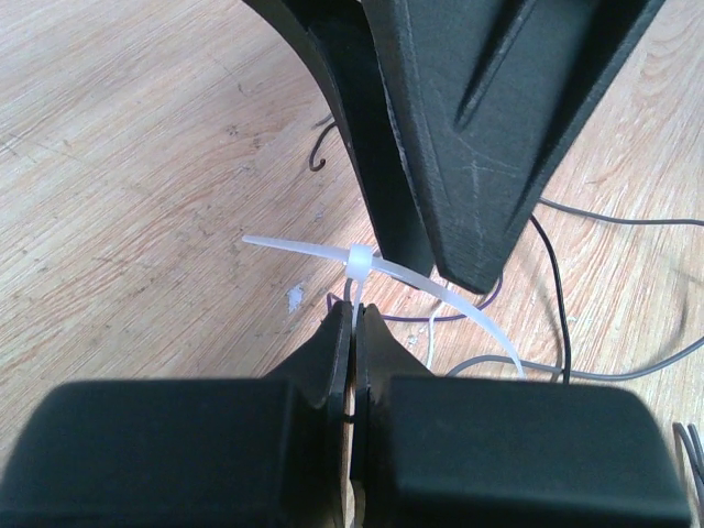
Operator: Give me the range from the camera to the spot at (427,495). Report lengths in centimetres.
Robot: That's 3 cm.
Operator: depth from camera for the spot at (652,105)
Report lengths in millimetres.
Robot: It's about 330 mm away.
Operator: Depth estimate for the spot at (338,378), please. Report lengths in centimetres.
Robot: Looks like 8 cm.
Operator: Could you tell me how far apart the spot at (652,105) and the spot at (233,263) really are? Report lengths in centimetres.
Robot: 34 cm or so.
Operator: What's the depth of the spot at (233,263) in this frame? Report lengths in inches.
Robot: 9 in or so.
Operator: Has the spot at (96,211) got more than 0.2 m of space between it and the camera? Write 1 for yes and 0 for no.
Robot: 1
